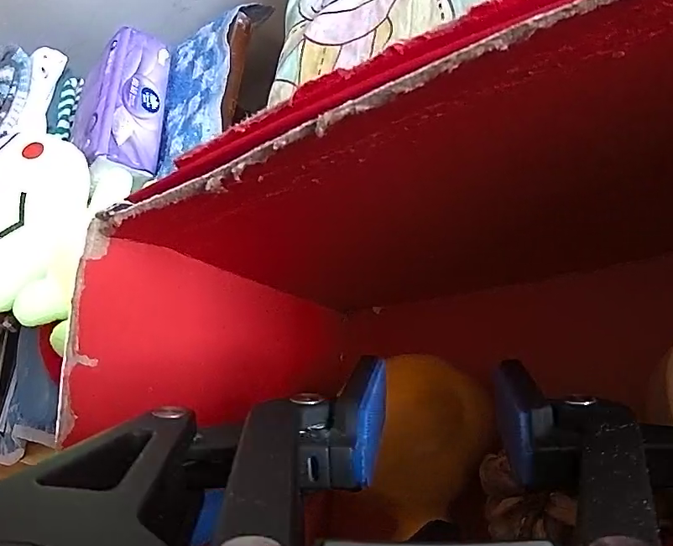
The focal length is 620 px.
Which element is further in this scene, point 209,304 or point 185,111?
point 185,111

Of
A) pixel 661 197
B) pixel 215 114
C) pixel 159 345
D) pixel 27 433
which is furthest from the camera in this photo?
pixel 27 433

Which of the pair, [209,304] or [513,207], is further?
[209,304]

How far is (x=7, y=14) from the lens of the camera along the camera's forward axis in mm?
657

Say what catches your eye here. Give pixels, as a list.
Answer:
- gourd (432, 412)

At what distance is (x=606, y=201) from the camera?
0.163 meters

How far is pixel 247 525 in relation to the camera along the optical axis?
66mm

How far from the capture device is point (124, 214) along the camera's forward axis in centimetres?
20.7

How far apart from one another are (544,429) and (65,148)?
1.467 feet

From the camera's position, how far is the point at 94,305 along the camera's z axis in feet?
0.718

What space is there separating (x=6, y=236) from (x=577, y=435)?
1.438 ft

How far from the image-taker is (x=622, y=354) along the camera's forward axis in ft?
0.636

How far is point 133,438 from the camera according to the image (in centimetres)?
8.6

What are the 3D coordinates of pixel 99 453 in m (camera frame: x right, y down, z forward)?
(-0.034, 0.026, 0.083)

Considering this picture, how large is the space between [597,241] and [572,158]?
55 mm

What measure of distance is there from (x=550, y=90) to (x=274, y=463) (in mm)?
91

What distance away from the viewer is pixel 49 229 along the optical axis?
433mm

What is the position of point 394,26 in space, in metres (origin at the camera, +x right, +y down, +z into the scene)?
(0.033, -0.153, 0.367)
